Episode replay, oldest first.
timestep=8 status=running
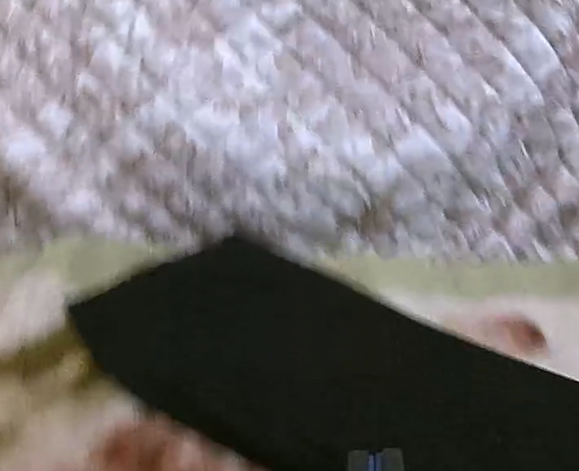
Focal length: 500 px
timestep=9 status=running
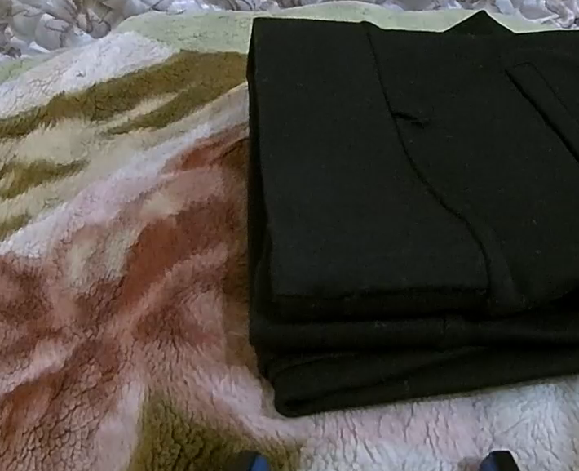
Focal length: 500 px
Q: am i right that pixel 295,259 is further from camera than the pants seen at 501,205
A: no
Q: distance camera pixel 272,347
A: 12 cm
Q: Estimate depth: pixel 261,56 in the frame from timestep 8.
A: 40 cm
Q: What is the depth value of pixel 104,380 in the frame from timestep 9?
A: 14 cm
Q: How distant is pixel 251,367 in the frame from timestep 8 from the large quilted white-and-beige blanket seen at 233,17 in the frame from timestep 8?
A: 28 cm
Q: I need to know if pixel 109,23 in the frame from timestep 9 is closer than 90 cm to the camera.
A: yes
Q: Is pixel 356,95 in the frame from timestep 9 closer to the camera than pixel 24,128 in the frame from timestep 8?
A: yes
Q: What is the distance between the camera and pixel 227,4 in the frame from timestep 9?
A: 38 cm
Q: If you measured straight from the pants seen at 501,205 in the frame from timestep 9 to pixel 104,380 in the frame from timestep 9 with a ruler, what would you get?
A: 13 cm
